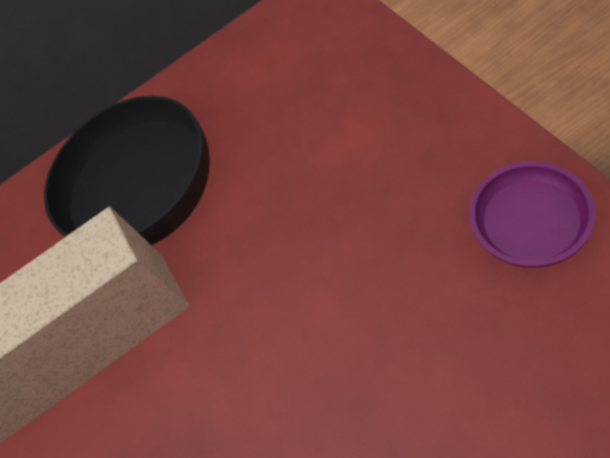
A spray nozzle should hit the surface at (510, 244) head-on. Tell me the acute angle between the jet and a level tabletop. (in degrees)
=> 90
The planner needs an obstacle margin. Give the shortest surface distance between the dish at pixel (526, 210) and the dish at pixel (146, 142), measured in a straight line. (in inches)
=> 6.6
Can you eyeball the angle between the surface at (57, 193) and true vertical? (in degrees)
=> 8
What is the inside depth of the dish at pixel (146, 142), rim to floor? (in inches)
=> 0.9
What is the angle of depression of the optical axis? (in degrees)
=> 57
